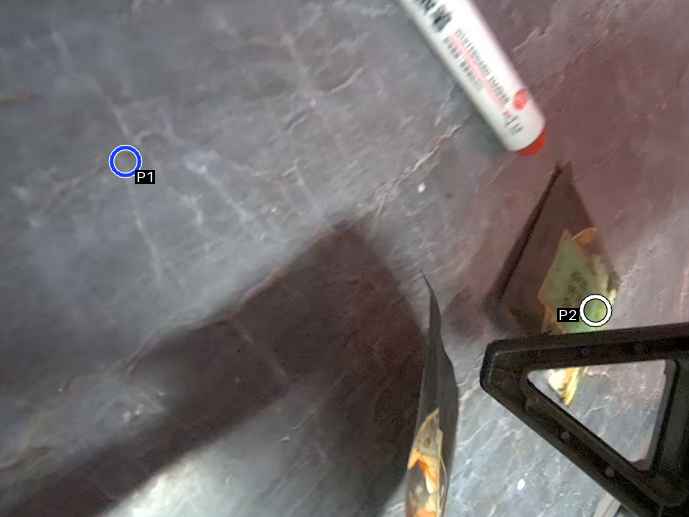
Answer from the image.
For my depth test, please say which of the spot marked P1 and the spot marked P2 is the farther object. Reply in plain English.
From the camera's viewpoint, the farther of the spot marked P1 and the spot marked P2 is the spot marked P2.

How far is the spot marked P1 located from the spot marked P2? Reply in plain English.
As the crow flies, the spot marked P1 to the spot marked P2 is 0.218m.

